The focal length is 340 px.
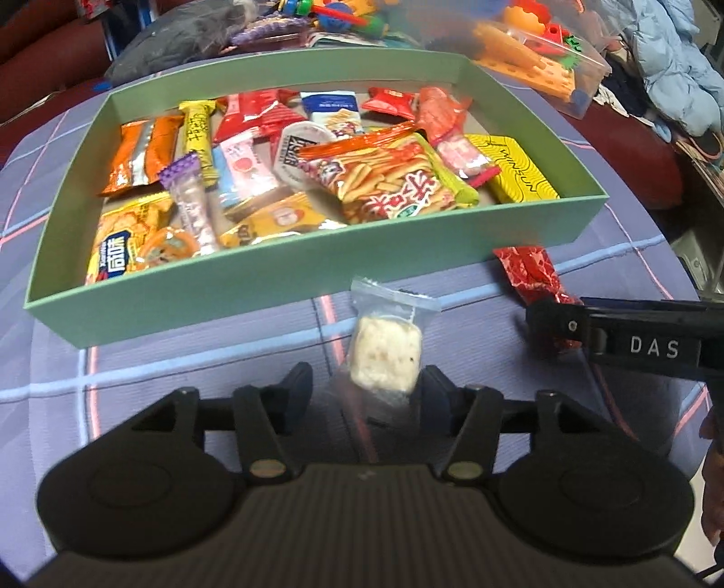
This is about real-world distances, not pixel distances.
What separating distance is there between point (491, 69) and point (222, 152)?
0.531 metres

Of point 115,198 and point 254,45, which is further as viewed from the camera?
point 254,45

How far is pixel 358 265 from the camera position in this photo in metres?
0.176

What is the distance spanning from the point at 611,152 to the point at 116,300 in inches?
31.27

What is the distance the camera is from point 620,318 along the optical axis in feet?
0.342

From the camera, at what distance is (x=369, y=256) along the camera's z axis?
0.171 metres

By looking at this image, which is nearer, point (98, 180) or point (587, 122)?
point (98, 180)

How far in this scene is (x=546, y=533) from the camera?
0.124 feet

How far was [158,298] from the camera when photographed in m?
0.143

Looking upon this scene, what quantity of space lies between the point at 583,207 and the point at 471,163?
9.2 centimetres

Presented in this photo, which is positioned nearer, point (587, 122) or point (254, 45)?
point (254, 45)

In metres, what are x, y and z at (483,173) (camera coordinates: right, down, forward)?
(0.091, -0.089, 0.235)

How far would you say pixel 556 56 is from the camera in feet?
1.450

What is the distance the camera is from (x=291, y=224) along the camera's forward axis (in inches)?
6.44

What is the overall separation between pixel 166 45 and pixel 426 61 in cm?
38.2

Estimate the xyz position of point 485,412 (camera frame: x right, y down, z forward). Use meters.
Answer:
(0.033, 0.033, 0.083)

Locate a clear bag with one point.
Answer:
[385, 350]

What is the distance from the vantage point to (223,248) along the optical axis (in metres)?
0.185
